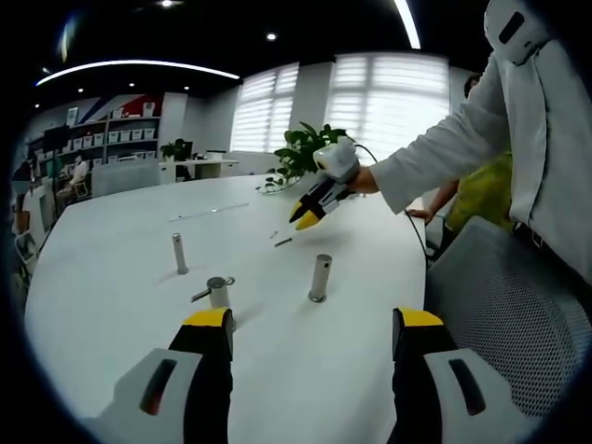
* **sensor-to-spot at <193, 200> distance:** 0.66 m
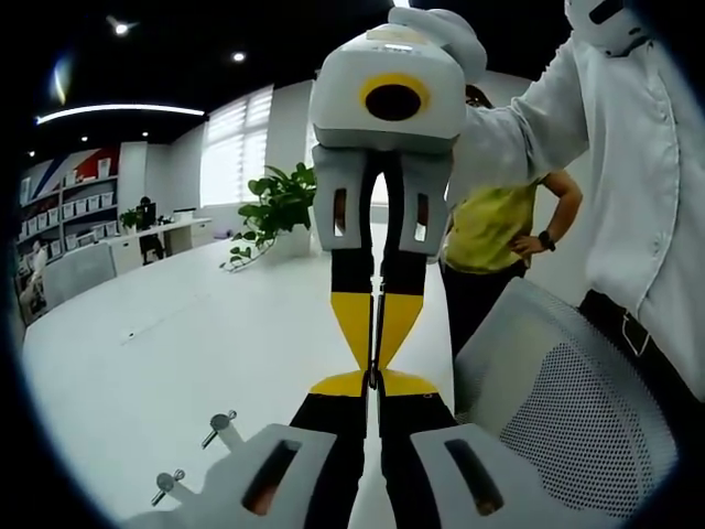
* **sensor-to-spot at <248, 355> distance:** 0.31 m
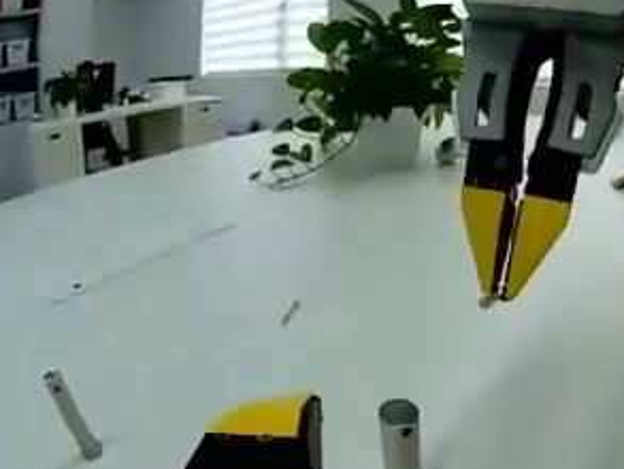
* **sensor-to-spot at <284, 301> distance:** 0.44 m
